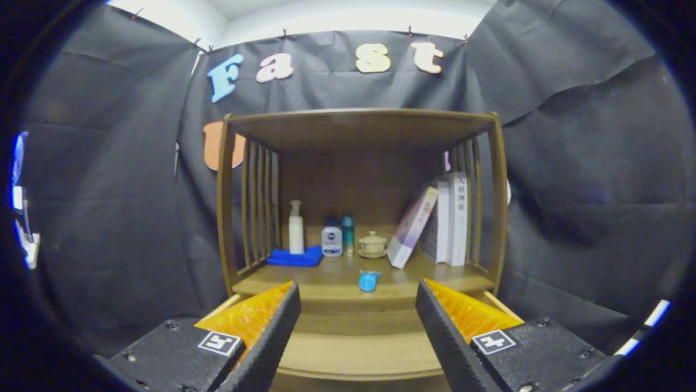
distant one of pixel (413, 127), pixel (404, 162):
pixel (404, 162)
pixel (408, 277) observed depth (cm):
48.4
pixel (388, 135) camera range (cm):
54.0
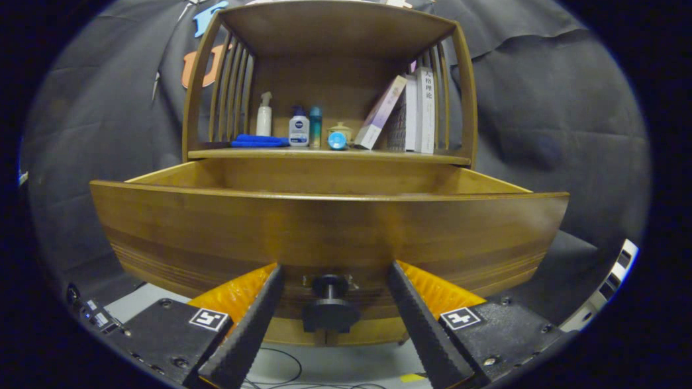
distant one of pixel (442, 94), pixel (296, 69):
pixel (296, 69)
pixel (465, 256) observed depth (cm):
15.8
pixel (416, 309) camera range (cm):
9.1
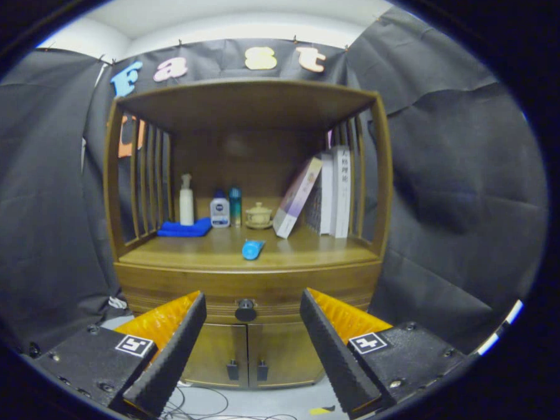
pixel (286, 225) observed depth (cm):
56.2
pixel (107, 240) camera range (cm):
82.2
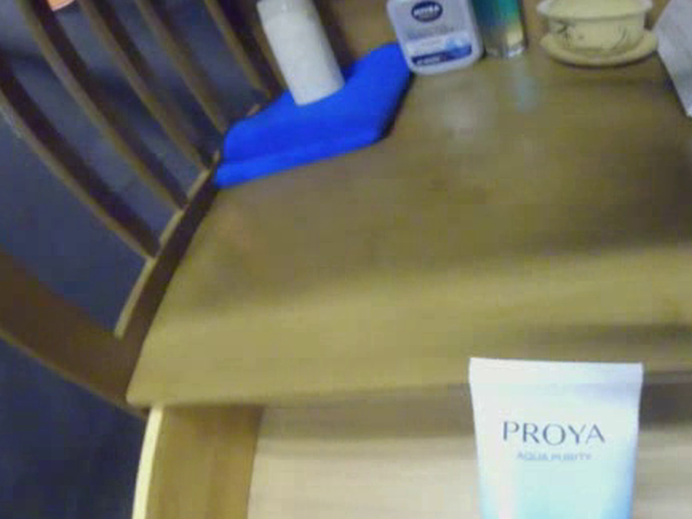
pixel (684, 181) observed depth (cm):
23.8
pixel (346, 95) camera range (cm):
42.8
